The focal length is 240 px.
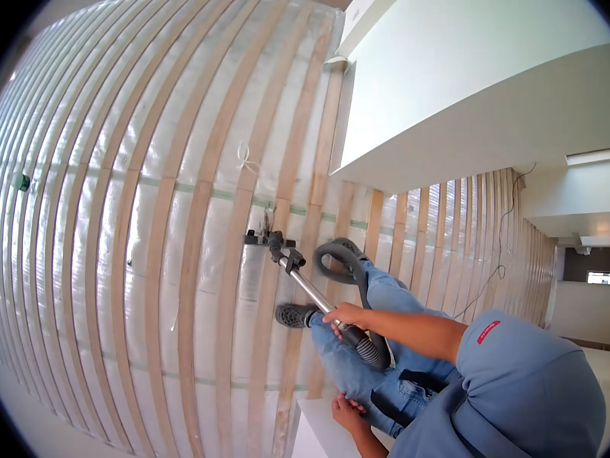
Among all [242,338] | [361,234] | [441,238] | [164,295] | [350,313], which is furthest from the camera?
[441,238]

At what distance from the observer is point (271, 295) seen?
3.693ft

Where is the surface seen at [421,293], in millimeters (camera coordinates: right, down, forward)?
(775, 429, 1395)

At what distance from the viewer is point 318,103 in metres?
1.25

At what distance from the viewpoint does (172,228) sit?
1.01m

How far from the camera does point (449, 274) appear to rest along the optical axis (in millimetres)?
1488

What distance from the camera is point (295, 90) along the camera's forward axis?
3.980 ft

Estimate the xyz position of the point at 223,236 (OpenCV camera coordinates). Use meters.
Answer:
(-0.392, 0.036, 1.083)

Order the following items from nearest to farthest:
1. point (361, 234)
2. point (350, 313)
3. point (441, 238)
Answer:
1. point (350, 313)
2. point (361, 234)
3. point (441, 238)

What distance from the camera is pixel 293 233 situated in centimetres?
116.5

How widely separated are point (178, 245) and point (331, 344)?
818 millimetres

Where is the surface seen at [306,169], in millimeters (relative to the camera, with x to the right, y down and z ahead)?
(7, -313, 1208)

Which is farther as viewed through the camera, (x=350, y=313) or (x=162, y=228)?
(x=162, y=228)

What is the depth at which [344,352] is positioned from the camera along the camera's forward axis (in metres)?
0.70

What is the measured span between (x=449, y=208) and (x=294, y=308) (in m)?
1.31

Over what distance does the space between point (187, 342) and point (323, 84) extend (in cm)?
163.2

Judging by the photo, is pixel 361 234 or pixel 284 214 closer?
pixel 284 214

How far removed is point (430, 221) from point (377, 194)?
45.5 centimetres

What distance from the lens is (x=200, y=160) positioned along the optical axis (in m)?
1.06

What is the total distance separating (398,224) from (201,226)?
1117 mm

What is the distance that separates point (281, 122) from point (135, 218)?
92.0 centimetres

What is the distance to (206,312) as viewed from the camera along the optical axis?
1.03m

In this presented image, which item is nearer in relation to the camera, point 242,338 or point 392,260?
point 242,338
